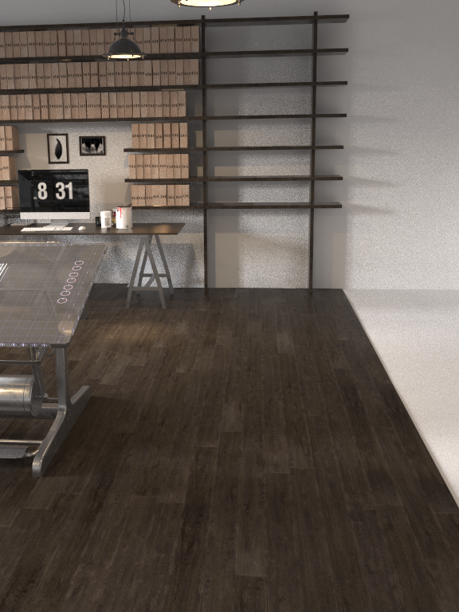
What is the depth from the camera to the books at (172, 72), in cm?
631.8
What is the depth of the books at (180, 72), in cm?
630.4
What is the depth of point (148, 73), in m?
6.303
